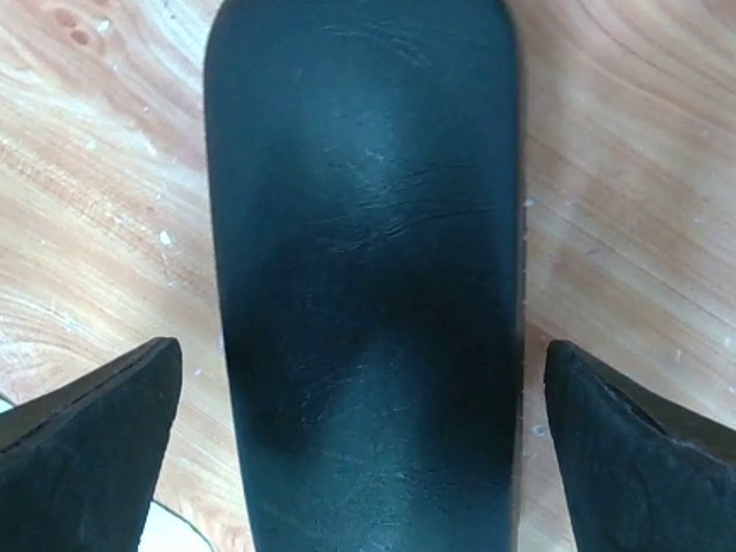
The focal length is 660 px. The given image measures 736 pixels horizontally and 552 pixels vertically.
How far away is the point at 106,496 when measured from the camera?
0.369 ft

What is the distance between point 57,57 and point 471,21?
0.104 meters

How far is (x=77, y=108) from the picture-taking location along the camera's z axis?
16.2 centimetres

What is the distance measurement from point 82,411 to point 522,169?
0.279ft

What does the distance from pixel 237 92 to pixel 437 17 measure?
3.7 centimetres

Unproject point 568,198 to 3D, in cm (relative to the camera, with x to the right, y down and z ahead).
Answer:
(4.3, -1.7, 14.2)

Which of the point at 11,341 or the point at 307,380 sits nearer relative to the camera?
the point at 307,380

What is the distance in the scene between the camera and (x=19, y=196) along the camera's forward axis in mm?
174

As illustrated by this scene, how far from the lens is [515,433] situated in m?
0.134

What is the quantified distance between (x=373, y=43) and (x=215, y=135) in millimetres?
36

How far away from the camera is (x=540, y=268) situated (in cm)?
14.8

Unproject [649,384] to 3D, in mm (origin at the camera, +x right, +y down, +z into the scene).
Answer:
(65, 25, 150)

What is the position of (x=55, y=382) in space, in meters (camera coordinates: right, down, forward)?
(-0.089, 0.030, 0.190)

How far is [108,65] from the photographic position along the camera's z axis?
0.157 meters

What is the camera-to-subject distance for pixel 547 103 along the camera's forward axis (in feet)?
0.448

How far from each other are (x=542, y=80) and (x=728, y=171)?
1.67 inches

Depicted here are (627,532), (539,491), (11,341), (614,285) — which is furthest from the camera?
(11,341)

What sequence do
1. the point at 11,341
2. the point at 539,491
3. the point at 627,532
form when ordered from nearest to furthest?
the point at 627,532, the point at 539,491, the point at 11,341

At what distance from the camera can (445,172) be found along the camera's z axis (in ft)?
0.376

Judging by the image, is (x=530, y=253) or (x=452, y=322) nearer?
(x=452, y=322)

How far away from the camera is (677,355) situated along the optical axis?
0.482 feet

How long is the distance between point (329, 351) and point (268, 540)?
0.050 meters

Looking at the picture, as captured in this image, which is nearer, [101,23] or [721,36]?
[721,36]
